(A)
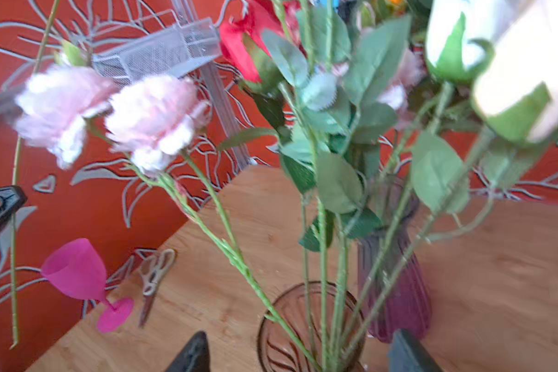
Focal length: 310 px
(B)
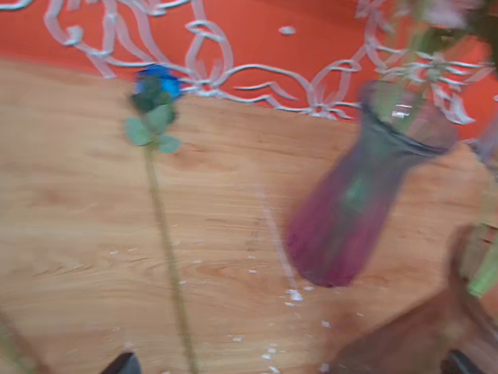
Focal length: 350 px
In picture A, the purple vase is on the right.
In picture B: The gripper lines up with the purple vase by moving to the right.
